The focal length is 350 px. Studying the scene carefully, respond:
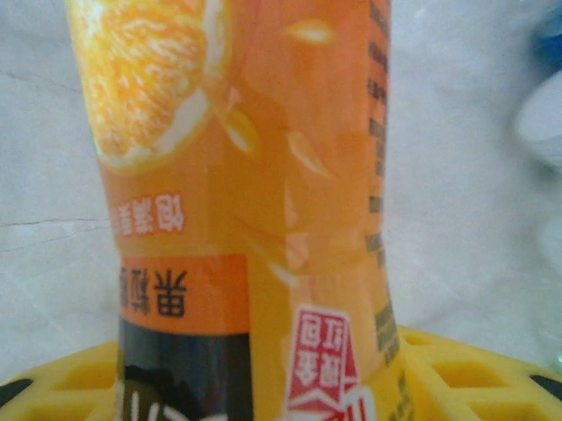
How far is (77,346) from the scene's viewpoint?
111 millimetres

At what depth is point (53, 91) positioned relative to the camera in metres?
0.112

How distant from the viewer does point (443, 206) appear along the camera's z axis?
150 millimetres

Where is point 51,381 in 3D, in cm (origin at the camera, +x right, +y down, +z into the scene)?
(-4.1, 3.1, 6.2)

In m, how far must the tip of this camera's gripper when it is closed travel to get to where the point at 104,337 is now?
0.061

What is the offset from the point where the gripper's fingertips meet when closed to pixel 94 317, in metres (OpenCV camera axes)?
(-0.061, 0.000, 0.020)

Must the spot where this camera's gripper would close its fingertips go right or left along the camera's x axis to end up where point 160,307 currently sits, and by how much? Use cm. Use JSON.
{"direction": "left", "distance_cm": 1.8}

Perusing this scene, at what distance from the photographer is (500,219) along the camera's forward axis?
6.21 inches

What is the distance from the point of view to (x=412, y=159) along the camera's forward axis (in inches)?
5.77

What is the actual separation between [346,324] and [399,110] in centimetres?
11.7

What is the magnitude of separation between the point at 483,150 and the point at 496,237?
4.0 centimetres

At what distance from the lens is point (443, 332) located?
0.148 m

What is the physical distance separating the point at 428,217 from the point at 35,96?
0.504 feet

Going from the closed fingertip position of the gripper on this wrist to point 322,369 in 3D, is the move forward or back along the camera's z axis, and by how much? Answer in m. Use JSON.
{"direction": "back", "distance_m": 0.041}

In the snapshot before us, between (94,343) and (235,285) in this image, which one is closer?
(235,285)

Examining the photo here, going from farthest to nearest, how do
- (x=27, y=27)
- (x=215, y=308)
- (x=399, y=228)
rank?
(x=399, y=228), (x=27, y=27), (x=215, y=308)

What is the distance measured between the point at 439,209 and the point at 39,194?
153 millimetres

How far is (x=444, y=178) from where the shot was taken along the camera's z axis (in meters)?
0.150

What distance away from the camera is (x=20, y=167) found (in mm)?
109

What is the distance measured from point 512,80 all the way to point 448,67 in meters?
0.037

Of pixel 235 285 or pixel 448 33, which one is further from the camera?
pixel 448 33

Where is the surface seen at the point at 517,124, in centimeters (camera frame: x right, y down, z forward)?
(11.0, -4.0, 15.5)

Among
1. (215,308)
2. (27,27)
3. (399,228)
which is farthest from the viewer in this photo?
(399,228)

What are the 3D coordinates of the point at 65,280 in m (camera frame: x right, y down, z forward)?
(-0.068, 0.022, 0.111)

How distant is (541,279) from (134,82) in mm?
192

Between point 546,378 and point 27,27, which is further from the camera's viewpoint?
point 27,27

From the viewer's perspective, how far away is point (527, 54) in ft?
0.543
